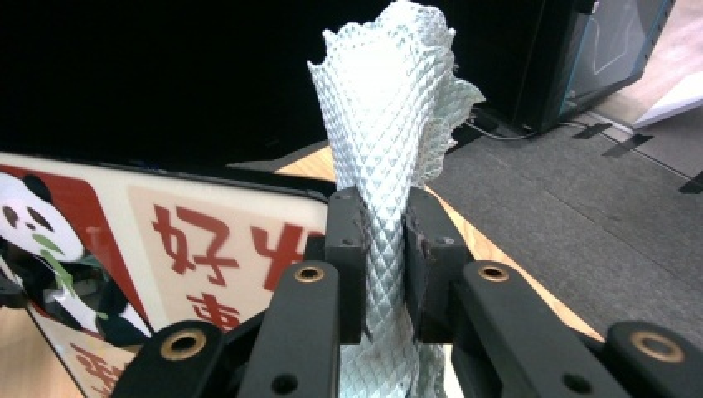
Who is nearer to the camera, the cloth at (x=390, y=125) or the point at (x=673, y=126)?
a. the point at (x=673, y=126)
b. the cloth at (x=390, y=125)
b
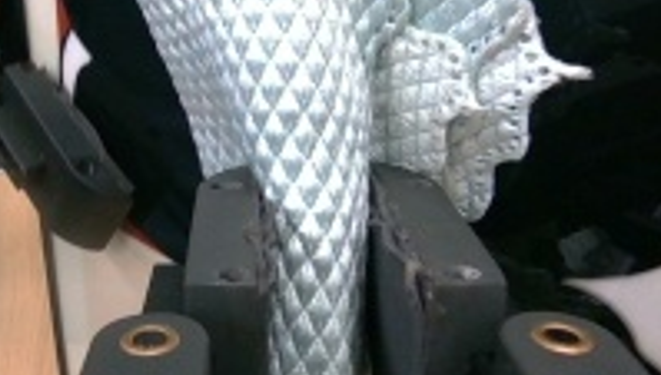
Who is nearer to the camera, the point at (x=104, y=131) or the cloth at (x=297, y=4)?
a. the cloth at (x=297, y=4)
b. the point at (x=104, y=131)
a
